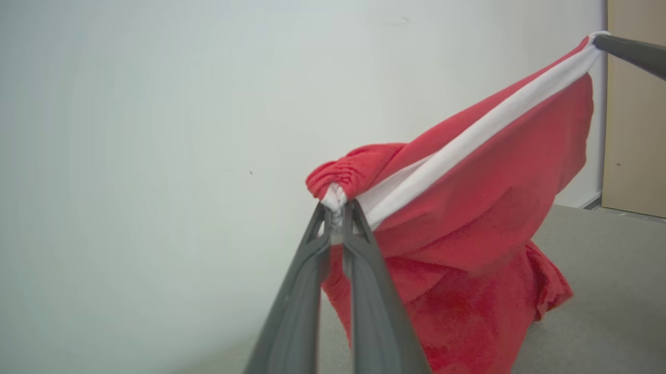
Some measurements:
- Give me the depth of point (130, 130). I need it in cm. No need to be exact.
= 44
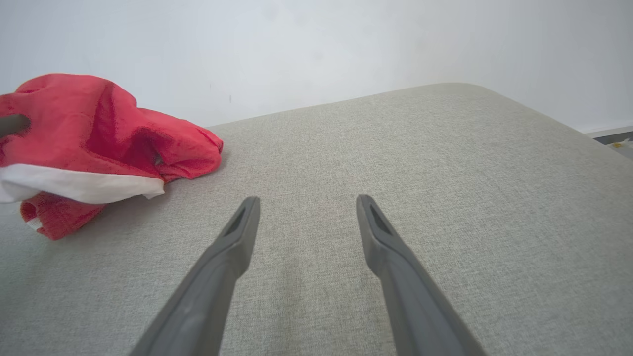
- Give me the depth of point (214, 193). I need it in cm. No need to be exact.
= 24
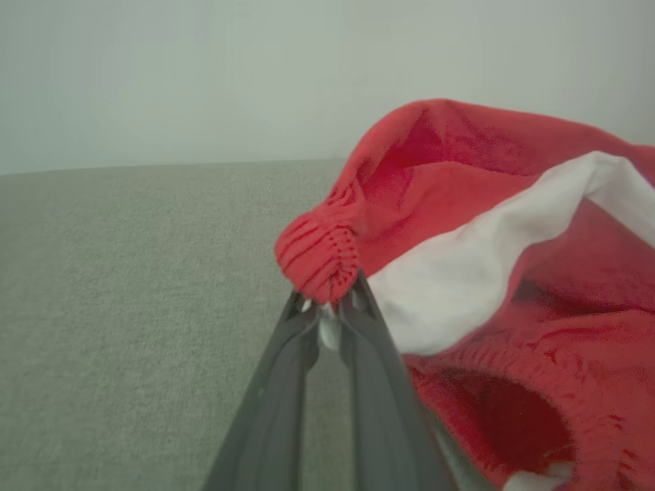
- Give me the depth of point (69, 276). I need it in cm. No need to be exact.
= 19
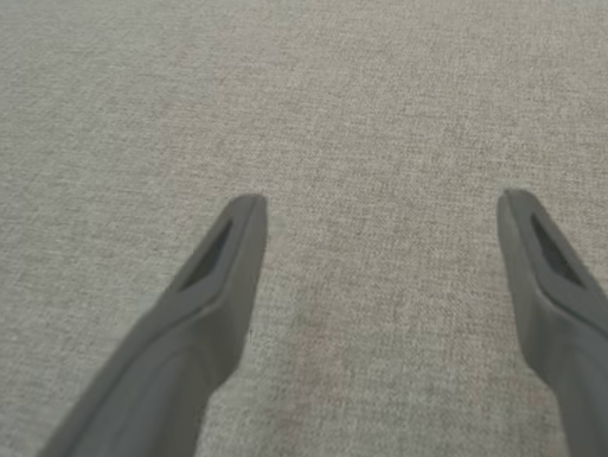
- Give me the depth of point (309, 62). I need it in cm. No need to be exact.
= 22
